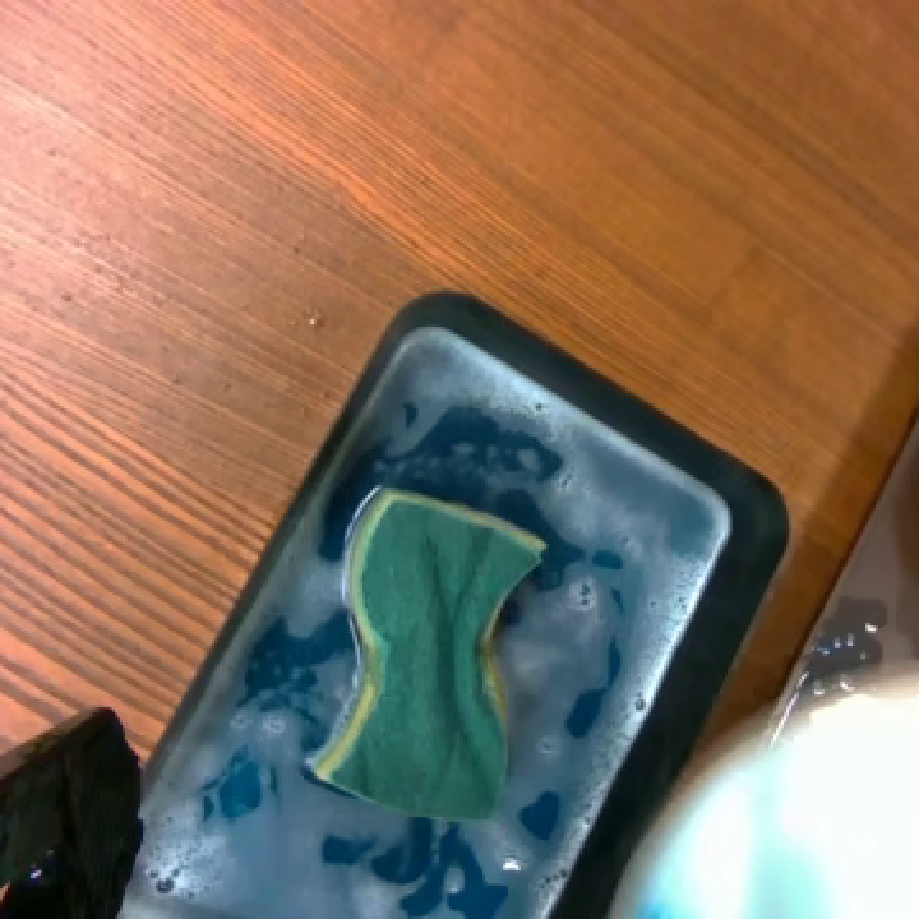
> How deep is the green sponge near (425, 649) relative to the fingertips, in the gripper's pointing direction in metres? Answer in JSON.
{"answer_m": 0.169}
